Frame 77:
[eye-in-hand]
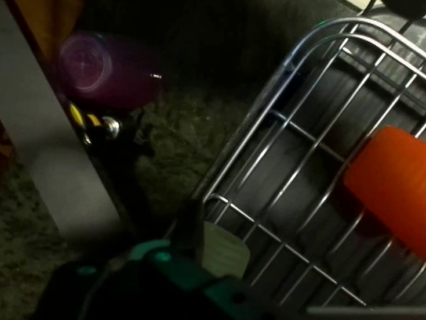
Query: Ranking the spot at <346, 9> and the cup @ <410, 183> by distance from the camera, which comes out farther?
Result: The spot at <346, 9> is more distant.
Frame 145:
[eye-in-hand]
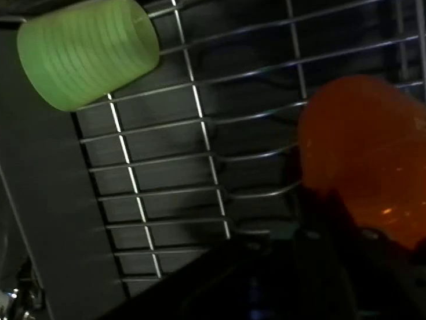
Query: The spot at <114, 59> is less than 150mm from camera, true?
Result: no
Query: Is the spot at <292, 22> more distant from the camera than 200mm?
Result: yes
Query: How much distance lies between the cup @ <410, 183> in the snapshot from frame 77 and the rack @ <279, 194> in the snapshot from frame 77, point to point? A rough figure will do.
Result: approx 124mm
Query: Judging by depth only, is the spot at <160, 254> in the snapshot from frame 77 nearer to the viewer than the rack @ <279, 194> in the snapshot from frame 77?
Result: yes
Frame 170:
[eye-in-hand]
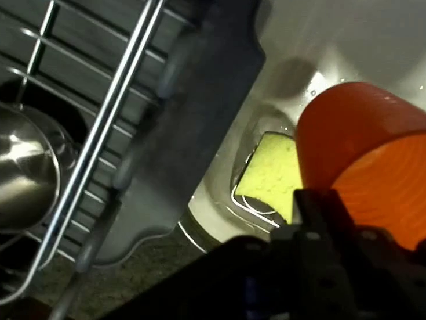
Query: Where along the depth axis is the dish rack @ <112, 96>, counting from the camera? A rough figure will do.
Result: 245mm, roughly.
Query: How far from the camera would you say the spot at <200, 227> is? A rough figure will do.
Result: Looks like 406mm.
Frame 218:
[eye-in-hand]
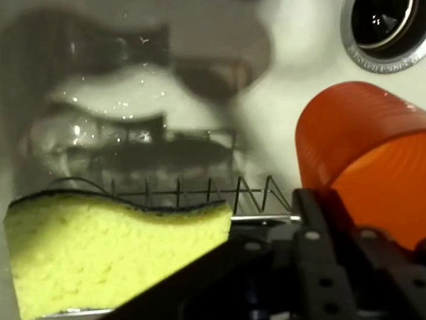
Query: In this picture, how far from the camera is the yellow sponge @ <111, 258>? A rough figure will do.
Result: 231mm from the camera.
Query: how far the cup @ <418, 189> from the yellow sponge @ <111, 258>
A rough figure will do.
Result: Around 160mm, point to point.
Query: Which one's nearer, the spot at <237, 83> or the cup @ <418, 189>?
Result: The cup @ <418, 189> is closer.
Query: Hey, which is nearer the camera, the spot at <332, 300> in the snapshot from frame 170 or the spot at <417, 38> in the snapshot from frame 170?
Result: I'd say the spot at <332, 300> in the snapshot from frame 170.
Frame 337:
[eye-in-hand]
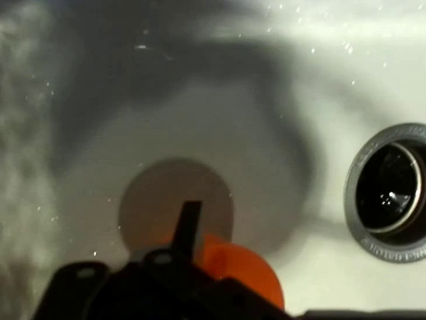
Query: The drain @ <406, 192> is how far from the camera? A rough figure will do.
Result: I'd say 353mm.
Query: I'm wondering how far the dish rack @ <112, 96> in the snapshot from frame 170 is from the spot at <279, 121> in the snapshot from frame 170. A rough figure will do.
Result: Roughly 345mm.
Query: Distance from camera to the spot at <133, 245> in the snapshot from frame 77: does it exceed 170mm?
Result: yes
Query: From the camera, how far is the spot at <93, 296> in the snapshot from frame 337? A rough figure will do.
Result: It's roughly 99mm from the lens.
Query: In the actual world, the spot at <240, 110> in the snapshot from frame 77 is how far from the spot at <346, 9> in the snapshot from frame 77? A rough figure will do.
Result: About 136mm apart.
